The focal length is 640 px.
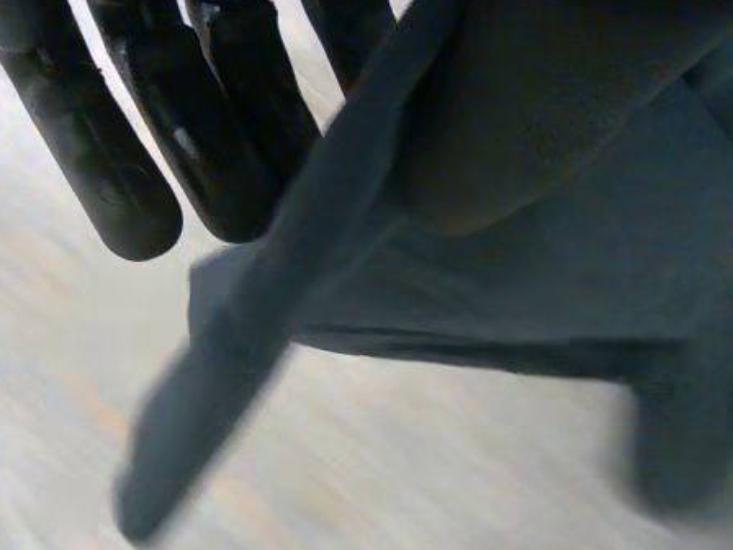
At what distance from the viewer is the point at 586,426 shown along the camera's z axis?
0.538 meters

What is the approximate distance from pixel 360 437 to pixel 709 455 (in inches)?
10.70

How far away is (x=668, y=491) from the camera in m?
0.525

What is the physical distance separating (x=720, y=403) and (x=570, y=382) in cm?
11.4

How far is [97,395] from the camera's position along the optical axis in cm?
57.1

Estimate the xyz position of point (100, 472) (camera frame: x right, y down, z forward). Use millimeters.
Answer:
(-236, 175, 557)

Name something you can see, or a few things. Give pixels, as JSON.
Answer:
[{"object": "shorts", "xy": [553, 275]}]

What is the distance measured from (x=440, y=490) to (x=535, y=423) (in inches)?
3.72

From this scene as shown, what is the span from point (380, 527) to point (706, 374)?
0.289 meters

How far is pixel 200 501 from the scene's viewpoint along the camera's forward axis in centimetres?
54.4

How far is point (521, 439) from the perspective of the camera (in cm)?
53.9

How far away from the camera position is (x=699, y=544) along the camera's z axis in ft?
1.693

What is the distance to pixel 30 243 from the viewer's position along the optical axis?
0.607 m

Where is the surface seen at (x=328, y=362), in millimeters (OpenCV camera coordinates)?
(-34, 75, 560)

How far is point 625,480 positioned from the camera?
0.528 metres
